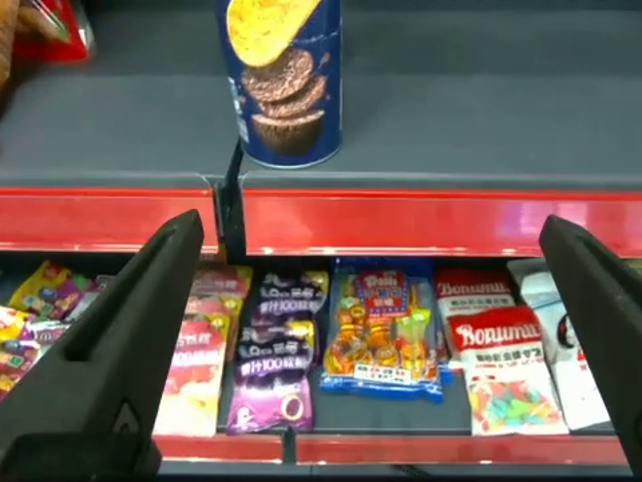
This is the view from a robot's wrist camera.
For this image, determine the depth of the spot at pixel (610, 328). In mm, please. roughly 93 mm
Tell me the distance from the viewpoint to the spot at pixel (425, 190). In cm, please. roughly 25.6 cm
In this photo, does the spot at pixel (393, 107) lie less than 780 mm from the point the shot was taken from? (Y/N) Y
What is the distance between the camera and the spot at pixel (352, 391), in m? roughly 0.572 m
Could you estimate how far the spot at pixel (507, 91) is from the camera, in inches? roughly 13.1 in
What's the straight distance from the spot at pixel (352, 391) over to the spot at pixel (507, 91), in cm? roughly 40.7 cm
